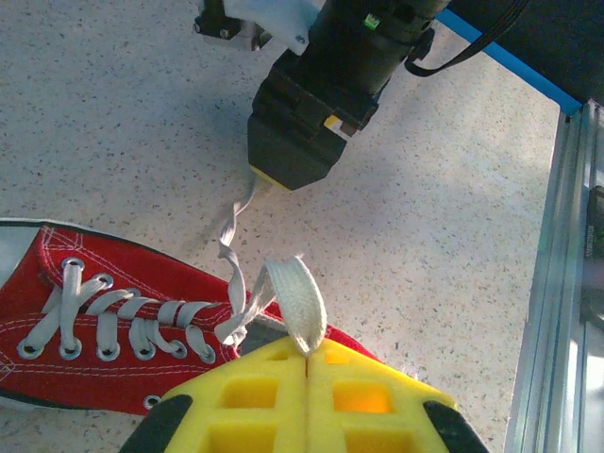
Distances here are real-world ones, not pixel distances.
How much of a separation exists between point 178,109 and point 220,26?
0.306 ft

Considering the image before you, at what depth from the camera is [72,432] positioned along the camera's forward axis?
180mm

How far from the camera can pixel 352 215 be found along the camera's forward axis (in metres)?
0.305

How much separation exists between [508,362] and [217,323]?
244mm

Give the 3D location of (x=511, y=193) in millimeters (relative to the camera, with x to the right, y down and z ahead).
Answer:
(226, -34, 392)

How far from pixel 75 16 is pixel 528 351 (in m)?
0.473

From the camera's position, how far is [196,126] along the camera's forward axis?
296 mm

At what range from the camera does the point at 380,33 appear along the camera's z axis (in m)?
0.188

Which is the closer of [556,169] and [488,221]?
[488,221]

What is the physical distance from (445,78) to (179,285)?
42.6 cm

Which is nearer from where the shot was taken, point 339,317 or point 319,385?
point 319,385

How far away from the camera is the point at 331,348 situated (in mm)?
83

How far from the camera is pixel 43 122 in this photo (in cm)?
25.4

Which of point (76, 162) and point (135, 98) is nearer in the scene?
point (76, 162)

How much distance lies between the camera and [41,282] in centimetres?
17.1

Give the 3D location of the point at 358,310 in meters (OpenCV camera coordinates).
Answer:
(0.040, 0.060, 0.264)

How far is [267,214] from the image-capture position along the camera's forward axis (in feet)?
0.912

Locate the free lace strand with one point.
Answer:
(231,255)
